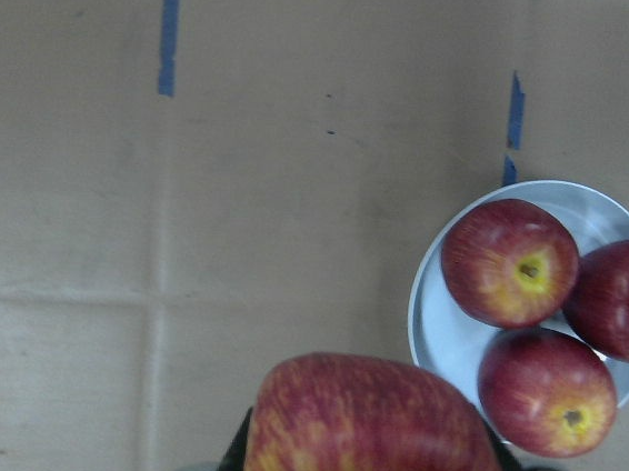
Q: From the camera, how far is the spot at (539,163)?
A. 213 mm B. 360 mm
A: B
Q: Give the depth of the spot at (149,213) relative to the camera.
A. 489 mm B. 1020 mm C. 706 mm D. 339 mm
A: D
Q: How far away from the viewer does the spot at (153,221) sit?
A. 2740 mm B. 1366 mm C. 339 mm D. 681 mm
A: C
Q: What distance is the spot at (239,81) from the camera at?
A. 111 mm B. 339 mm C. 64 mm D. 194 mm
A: B
